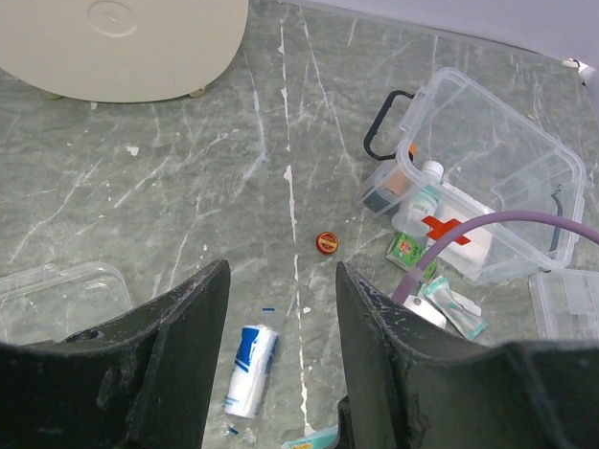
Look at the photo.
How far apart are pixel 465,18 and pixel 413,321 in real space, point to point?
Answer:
about 28.1 inches
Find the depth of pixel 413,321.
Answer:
about 3.7 inches
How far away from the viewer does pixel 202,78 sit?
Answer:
about 15.8 inches
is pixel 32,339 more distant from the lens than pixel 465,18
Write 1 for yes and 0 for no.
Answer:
0
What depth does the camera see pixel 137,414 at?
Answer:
about 2.8 inches
